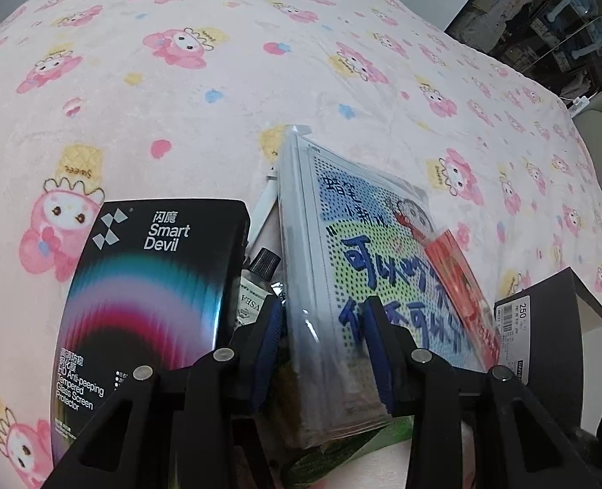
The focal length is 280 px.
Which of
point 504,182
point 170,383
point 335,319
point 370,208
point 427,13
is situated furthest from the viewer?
point 427,13

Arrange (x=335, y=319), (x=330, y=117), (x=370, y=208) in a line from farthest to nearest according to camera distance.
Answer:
(x=330, y=117) > (x=370, y=208) > (x=335, y=319)

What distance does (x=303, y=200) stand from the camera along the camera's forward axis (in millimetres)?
141

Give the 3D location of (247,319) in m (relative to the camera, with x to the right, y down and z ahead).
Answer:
(-0.029, 0.040, 0.142)

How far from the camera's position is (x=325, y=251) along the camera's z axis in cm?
13.2

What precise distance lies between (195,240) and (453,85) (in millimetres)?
573

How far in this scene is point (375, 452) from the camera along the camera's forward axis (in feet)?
0.488

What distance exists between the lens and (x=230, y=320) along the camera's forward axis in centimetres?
12.7

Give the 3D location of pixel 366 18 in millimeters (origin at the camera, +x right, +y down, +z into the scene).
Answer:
(133, -488, 433)

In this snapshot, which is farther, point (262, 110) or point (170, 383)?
point (262, 110)

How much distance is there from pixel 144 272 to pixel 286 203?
81mm

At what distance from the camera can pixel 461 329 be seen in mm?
175

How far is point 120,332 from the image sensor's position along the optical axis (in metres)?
0.104

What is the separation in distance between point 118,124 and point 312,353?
0.215 m

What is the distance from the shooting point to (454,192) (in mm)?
278

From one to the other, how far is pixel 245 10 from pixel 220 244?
367mm

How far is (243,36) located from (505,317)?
44.7cm

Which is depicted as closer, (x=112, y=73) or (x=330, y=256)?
(x=330, y=256)

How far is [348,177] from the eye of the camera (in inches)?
6.75

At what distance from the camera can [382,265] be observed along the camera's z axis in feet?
0.495

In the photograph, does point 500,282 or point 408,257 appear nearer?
point 408,257

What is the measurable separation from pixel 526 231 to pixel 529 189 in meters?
0.129

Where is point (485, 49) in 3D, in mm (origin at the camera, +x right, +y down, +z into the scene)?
(1161, -1243, 1122)
